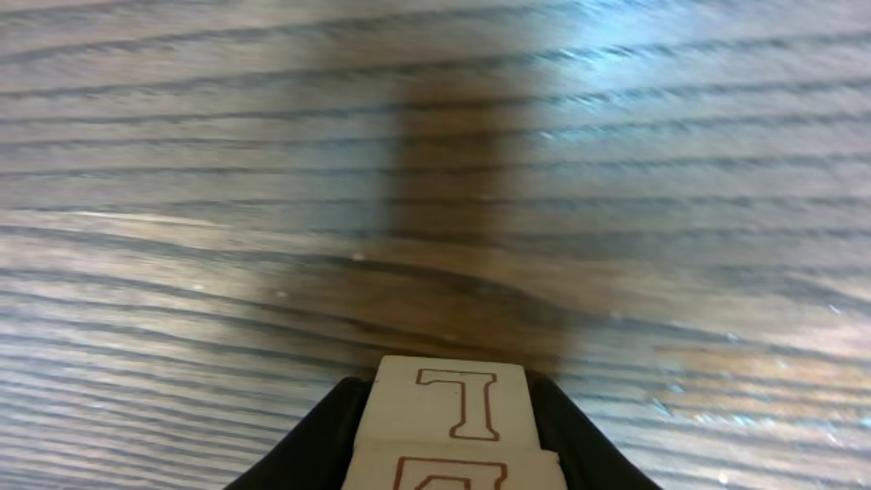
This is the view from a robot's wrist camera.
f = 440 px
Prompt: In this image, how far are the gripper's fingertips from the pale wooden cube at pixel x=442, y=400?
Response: 0.013 meters

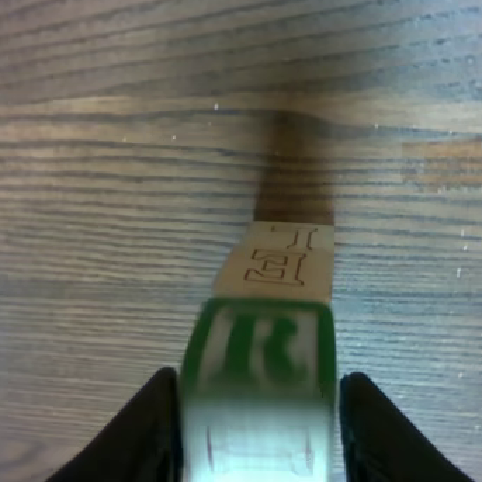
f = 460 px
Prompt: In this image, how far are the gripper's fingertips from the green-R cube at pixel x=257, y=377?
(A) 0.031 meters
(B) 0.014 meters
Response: B

